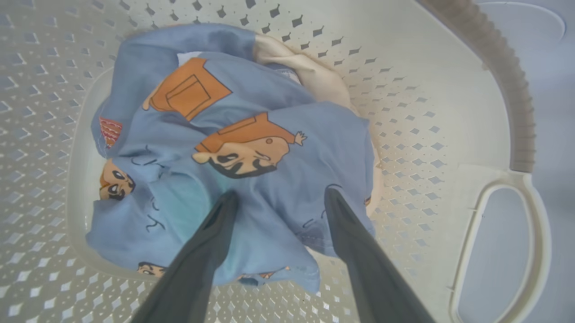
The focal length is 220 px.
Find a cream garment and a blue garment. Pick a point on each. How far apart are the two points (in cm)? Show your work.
Cream garment: at (315, 76), depth ≈ 14.1 cm
Blue garment: at (315, 147), depth ≈ 10.8 cm
Gap across the image ≈ 4.7 cm
Depth gap = 14.1 - 10.8 = 3.3 cm
Distance = sqrt(gap across the image^2 + depth gap^2) = sqrt(4.7^2 + 3.3^2) = 5.7 cm
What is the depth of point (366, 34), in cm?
11.5
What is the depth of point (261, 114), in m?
0.106
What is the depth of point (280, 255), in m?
0.099
